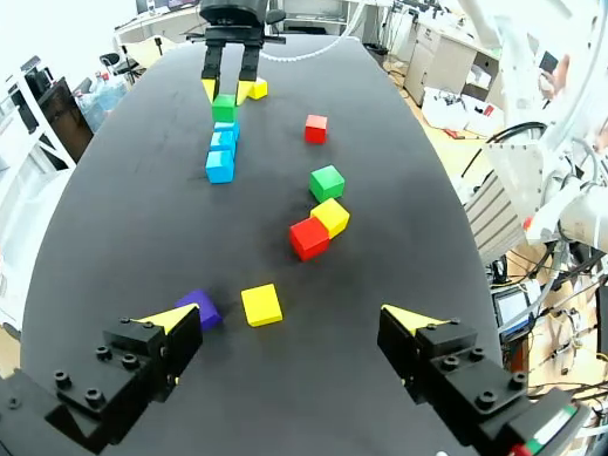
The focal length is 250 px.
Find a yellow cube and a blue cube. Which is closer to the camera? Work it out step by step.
Yellow cube: pixel (260, 300), depth ≈ 21.1 cm
Blue cube: pixel (219, 167), depth ≈ 29.5 cm
Comparison: 21.1 < 29.5
Closer: yellow cube
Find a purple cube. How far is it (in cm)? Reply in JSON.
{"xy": [211, 318], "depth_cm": 20.5}
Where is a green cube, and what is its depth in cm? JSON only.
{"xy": [326, 181], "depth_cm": 28.2}
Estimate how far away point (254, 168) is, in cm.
33.3
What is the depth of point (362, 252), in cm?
26.6
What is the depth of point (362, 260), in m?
0.26
